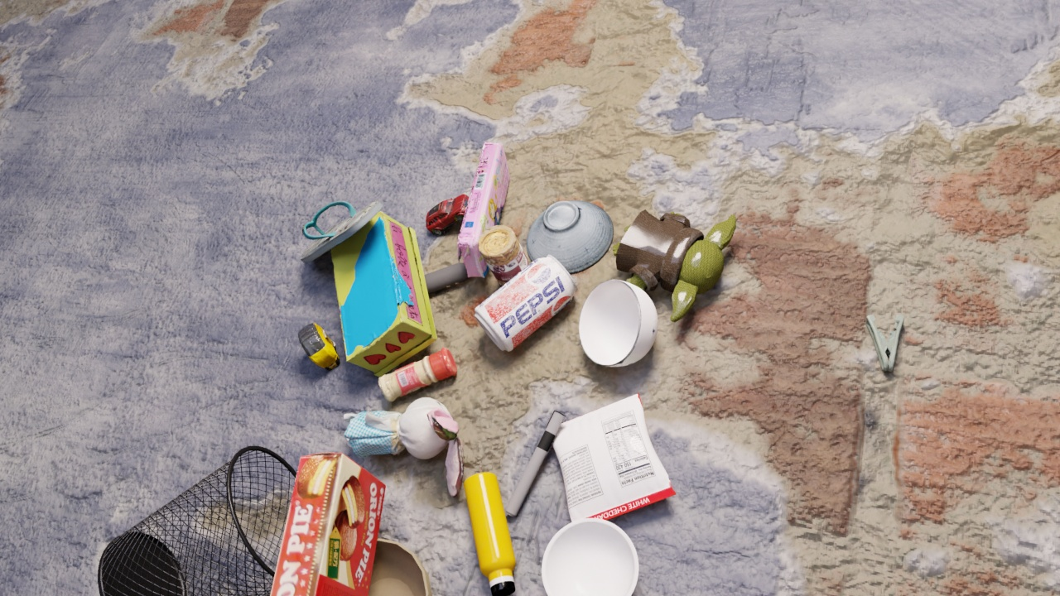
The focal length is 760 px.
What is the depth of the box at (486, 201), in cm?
116.8
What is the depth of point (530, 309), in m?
1.03
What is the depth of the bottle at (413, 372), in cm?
107.8
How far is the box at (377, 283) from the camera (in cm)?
113.8
